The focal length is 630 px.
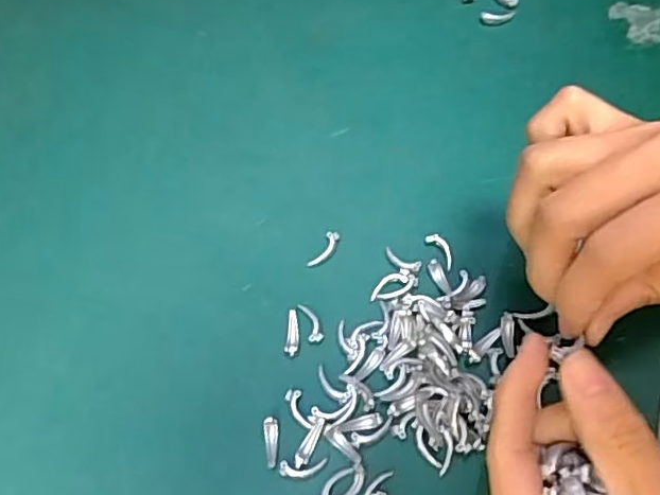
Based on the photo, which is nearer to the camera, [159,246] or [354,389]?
[354,389]

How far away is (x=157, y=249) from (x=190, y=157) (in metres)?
0.058

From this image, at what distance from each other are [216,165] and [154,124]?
1.93 inches

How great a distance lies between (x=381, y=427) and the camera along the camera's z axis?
26.1 centimetres

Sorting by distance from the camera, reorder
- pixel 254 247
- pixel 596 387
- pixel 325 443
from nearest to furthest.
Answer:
pixel 596 387 → pixel 325 443 → pixel 254 247

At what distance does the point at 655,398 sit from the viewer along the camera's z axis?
271mm

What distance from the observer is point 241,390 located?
0.275 meters

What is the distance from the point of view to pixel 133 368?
282 millimetres

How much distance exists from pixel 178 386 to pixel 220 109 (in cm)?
15.9

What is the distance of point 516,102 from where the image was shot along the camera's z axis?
0.342 metres

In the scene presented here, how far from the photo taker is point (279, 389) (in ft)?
0.892

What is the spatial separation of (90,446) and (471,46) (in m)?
0.289

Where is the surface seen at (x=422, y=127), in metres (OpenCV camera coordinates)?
(0.050, -0.065, 0.338)

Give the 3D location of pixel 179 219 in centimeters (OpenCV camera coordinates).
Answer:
(-7.7, -1.4, 31.9)

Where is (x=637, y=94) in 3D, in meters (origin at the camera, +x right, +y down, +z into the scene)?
(0.164, -0.082, 0.336)

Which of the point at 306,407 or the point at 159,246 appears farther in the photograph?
the point at 159,246

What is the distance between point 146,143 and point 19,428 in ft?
0.520

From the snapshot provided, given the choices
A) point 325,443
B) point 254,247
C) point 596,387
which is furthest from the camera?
point 254,247

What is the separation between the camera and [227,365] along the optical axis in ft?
0.921

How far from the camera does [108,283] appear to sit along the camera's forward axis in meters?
0.302

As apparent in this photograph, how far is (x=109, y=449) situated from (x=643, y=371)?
9.22 inches

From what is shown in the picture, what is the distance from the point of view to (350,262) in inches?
11.77

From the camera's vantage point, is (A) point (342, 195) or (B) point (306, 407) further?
(A) point (342, 195)
